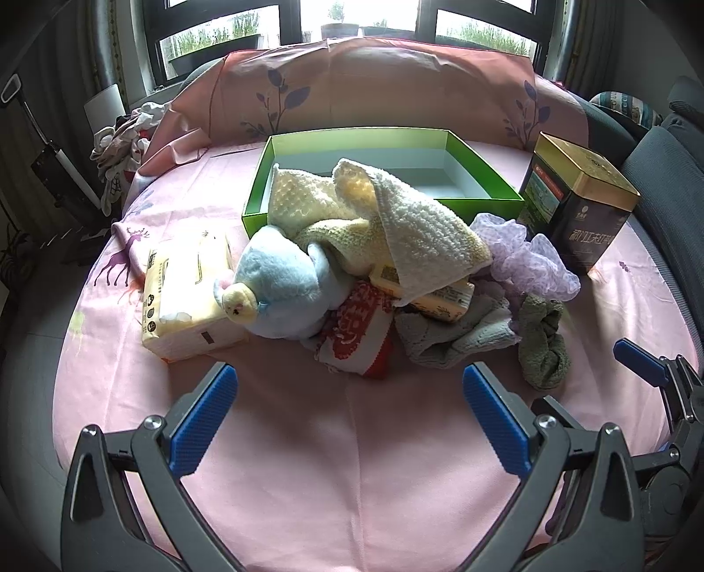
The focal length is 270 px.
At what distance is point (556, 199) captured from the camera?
0.203 meters

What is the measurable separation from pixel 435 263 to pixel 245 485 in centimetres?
20.2

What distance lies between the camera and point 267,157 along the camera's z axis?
30.0 cm

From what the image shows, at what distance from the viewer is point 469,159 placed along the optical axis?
1.008ft

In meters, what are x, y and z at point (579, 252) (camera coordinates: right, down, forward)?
(0.265, -0.041, 0.232)

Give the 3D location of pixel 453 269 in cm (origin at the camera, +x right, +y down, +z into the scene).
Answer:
(6.4, -1.1, 16.4)

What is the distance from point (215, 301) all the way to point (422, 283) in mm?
149

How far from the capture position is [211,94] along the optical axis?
1.366 feet

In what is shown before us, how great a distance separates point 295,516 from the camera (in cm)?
13.4

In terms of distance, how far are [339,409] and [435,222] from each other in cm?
14.5

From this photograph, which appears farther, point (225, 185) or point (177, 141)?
point (177, 141)

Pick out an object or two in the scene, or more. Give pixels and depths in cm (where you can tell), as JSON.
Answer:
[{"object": "dark cushion", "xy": [669, 176]}, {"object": "lilac mesh puff", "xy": [528, 260]}, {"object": "olive cloth", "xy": [544, 348], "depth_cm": 17.2}, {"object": "cream towel", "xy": [423, 233], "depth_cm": 14.9}, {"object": "grey cloth", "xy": [458, 335], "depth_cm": 19.4}, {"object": "pink pillow", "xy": [374, 88], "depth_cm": 44.9}]

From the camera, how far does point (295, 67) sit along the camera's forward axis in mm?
413

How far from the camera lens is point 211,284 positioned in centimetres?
19.7

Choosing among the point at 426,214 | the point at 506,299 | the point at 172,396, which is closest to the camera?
the point at 426,214

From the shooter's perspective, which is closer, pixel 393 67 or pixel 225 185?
pixel 225 185

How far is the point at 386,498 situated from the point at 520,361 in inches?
5.66

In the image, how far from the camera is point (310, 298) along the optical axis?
0.161m
